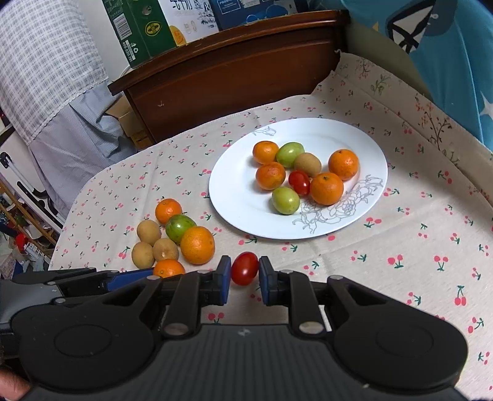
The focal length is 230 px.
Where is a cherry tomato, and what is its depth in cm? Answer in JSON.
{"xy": [299, 183], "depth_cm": 21.8}
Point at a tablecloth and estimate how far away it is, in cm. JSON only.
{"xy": [401, 234], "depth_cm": 16.3}
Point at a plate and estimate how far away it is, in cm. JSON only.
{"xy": [234, 210], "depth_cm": 23.1}
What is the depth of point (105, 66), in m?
0.652
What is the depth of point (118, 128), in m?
0.596
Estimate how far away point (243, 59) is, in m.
0.359
